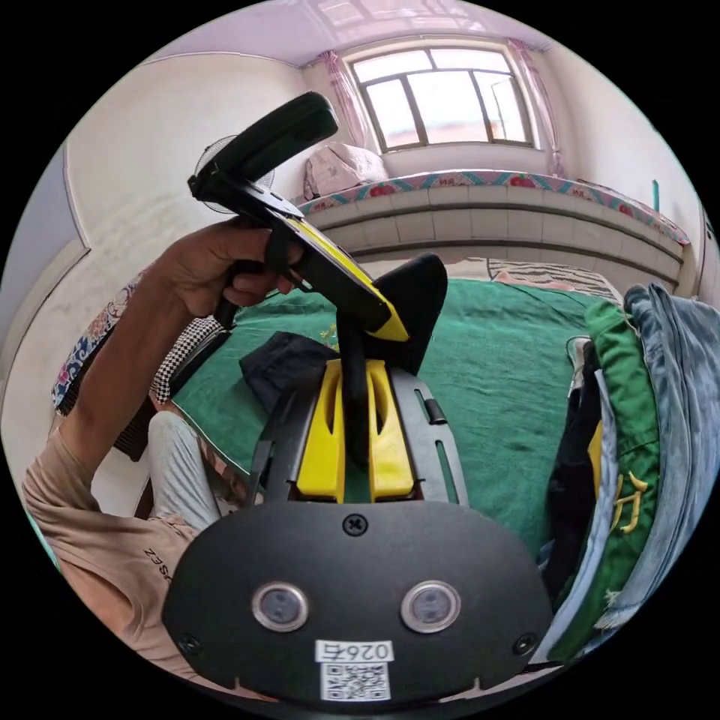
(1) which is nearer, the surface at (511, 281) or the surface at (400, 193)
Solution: the surface at (511, 281)
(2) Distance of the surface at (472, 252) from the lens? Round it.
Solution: 137 centimetres
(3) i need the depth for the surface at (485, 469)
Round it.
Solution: 36 centimetres
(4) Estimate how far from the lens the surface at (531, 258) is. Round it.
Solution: 120 centimetres
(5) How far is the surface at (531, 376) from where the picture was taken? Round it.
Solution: 45 centimetres
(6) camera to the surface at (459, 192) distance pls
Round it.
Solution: 107 centimetres
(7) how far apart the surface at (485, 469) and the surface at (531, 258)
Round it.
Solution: 169 centimetres
